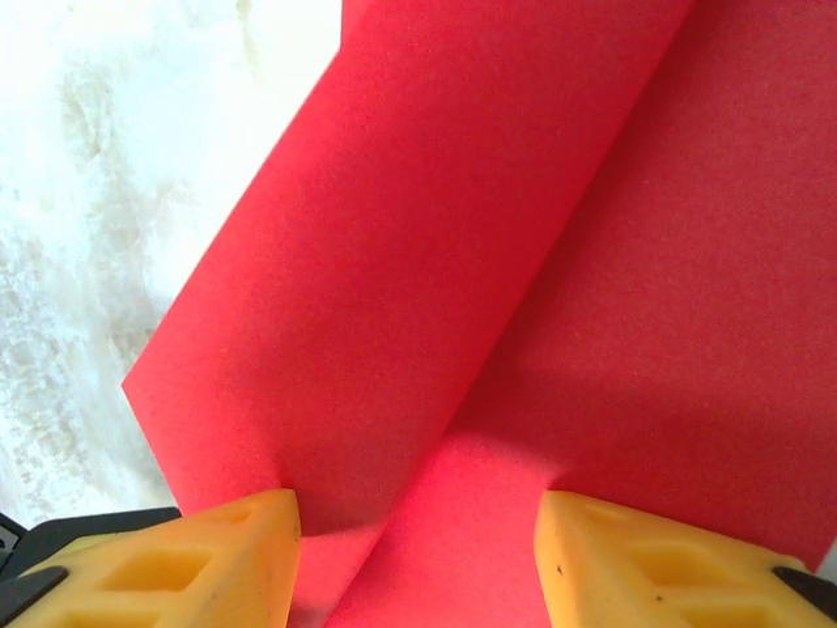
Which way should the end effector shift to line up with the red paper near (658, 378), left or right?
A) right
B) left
A) right
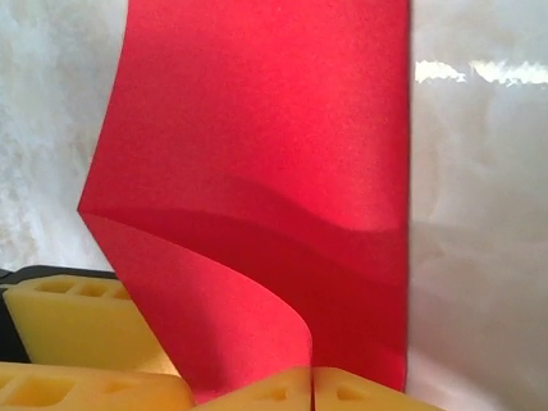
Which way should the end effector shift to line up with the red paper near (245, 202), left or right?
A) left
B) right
A) left
